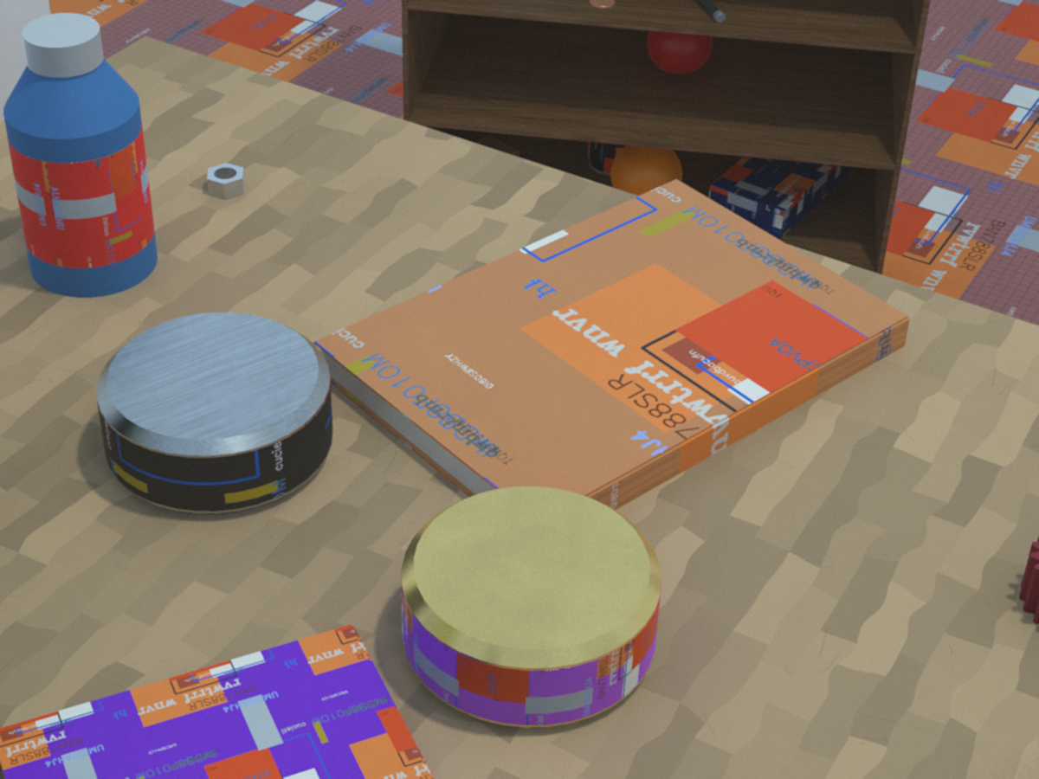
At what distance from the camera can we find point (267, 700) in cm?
57.5

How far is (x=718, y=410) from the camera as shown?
689mm

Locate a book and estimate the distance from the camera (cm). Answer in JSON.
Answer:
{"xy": [611, 350], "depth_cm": 71.7}

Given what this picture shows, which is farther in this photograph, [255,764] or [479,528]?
[479,528]

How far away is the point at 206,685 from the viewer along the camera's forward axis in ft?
1.902

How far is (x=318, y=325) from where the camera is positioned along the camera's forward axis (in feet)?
2.463

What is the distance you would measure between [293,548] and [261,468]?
0.030m

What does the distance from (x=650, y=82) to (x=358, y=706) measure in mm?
1521

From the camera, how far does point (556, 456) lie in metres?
0.665

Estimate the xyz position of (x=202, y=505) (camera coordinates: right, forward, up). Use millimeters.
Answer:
(-113, 650, -42)

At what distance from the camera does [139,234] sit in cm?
76.0

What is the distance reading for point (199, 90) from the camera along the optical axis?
0.906m

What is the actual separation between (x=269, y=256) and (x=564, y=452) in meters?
0.193

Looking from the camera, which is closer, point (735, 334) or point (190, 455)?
point (190, 455)

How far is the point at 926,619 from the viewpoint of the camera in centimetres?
62.4

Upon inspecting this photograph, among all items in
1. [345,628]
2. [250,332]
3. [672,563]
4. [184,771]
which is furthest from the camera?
[250,332]

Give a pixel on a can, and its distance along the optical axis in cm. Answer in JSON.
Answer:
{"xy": [216, 413], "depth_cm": 64.8}

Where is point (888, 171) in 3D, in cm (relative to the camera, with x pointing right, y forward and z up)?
(39.8, 195.6, 23.5)

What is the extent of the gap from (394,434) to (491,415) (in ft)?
0.131
